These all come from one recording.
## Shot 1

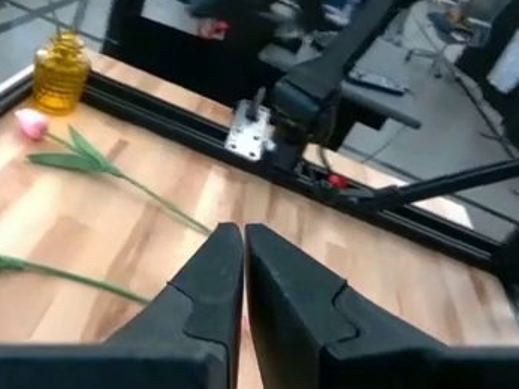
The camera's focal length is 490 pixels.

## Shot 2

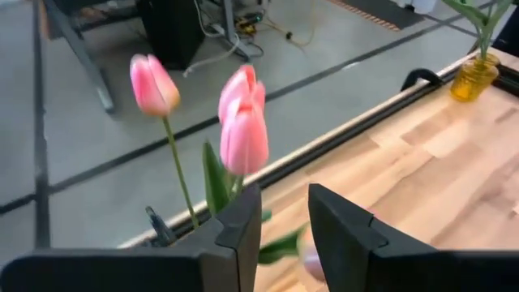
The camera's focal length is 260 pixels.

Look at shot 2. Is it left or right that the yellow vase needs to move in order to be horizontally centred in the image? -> Left
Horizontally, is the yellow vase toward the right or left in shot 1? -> Left
